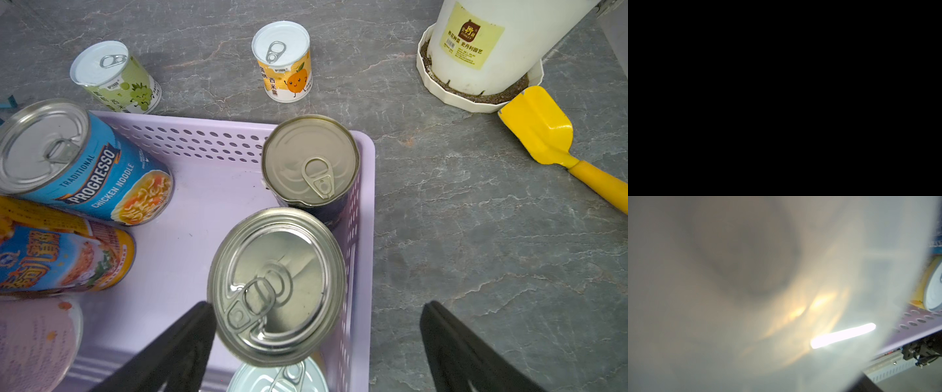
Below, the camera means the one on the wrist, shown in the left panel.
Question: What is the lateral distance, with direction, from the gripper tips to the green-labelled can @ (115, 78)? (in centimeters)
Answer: Left by 25.7 cm

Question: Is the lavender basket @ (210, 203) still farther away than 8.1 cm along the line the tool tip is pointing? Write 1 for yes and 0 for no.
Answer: 1

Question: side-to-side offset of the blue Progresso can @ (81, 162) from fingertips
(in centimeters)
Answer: Left by 19.6 cm

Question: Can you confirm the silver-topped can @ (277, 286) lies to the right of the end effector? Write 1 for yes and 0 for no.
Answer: 0

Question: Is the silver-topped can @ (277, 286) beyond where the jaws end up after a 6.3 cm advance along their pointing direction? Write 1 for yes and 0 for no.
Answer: 0

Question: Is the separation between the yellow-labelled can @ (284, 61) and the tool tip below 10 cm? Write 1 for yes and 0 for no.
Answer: 0

